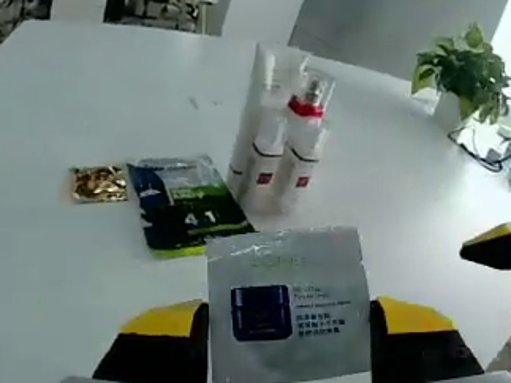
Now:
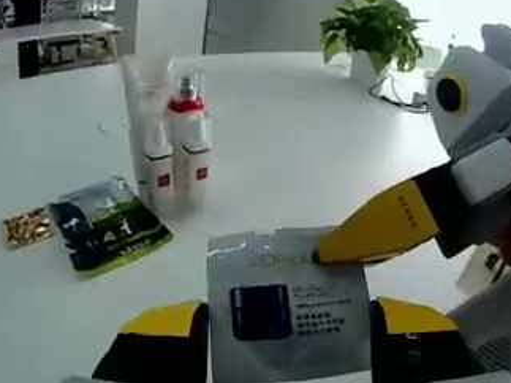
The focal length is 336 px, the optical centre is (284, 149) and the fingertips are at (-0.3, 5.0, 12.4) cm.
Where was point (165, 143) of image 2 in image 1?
[278, 142]
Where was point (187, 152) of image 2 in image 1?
[295, 157]
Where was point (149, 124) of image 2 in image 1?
[267, 118]
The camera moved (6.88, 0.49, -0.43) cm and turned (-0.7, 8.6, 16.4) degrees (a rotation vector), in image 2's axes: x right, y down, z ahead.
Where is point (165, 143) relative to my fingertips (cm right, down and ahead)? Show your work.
Match in image 1: (278, 142)
Lens distortion: too large to triangulate
Depth ≈ 34.3 cm
Right of the camera ≈ -12.8 cm
Down from the camera ≈ -0.7 cm
From the fingertips = (right, down, depth) - fingertips = (-12.8, -0.7, 34.3) - (-0.3, 5.0, 12.4) = (-12.5, -5.7, 21.9) cm
Would the fingertips close on that exact spot? no
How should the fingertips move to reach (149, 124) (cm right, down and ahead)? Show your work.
Match in image 1: (267, 118)
Lens distortion: too large to triangulate
Depth ≈ 33.9 cm
Right of the camera ≈ -14.5 cm
Down from the camera ≈ -2.8 cm
From the fingertips = (right, down, depth) - fingertips = (-14.5, -2.8, 33.9) - (-0.3, 5.0, 12.4) = (-14.2, -7.8, 21.5) cm
Would the fingertips close on that exact spot? no
